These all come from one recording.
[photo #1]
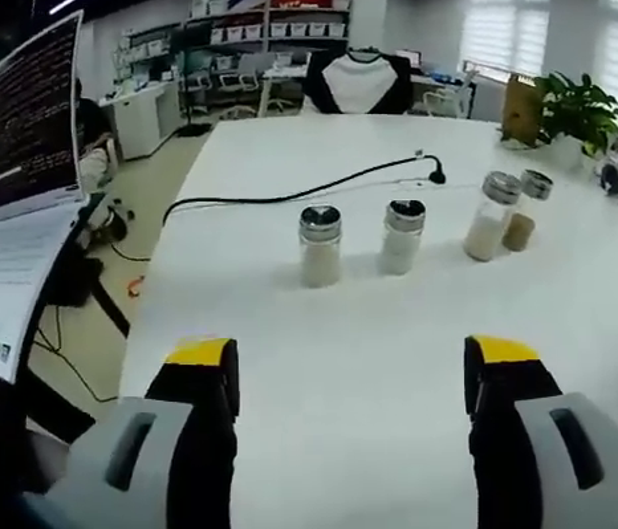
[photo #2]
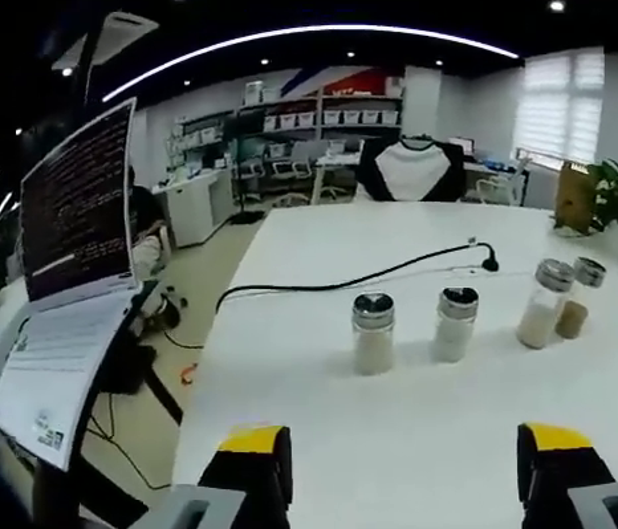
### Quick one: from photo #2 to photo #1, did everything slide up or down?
Up.

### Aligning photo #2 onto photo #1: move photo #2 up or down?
Up.

